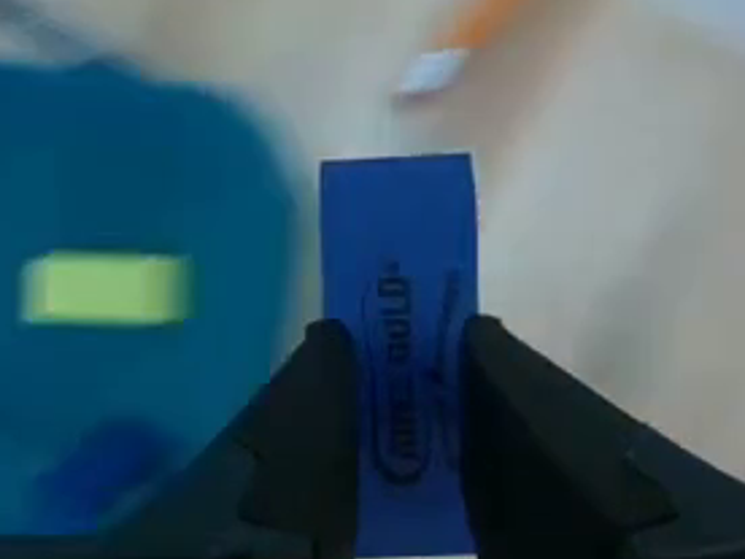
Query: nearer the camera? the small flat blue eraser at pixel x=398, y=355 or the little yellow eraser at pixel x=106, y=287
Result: The small flat blue eraser
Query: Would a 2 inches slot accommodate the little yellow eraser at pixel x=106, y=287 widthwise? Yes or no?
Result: Yes
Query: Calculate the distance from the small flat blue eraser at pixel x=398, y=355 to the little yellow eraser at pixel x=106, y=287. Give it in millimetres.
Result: 187 millimetres
